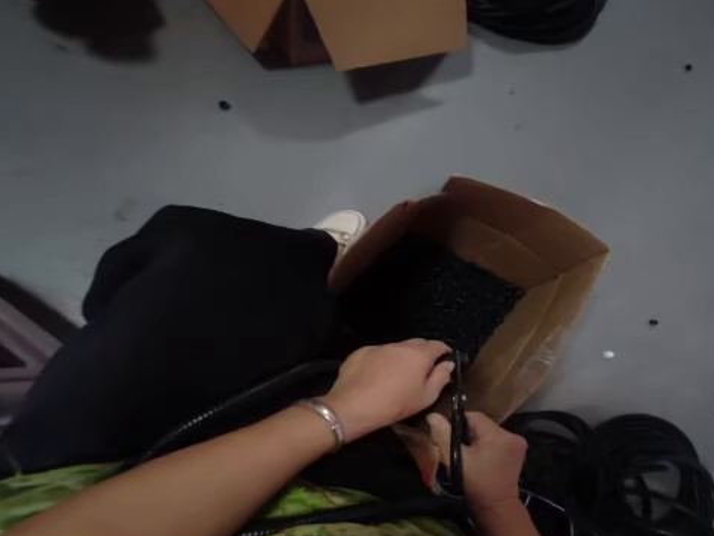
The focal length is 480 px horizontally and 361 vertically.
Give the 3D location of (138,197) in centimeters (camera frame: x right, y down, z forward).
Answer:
(-34.7, -14.8, 92.4)

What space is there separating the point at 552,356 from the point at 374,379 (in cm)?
27.4

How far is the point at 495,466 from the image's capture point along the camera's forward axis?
380 mm

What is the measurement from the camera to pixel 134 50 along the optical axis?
3.187 ft

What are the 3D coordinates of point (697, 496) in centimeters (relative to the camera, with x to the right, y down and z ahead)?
(70.8, 63.5, 82.4)

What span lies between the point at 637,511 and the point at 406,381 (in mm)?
890

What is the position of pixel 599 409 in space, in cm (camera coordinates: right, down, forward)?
(51.3, 40.0, 90.1)

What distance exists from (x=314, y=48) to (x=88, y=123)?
41.7 cm

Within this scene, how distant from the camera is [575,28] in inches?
46.27

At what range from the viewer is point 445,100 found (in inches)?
42.41

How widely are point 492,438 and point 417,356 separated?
12.9 centimetres

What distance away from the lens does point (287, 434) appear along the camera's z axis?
315mm

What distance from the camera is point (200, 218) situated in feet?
1.37

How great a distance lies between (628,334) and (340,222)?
2.286 ft

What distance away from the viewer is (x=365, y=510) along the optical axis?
0.32 metres

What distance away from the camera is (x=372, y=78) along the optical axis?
1.04 metres

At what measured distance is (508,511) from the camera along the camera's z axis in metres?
0.36

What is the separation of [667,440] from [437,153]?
3.156ft
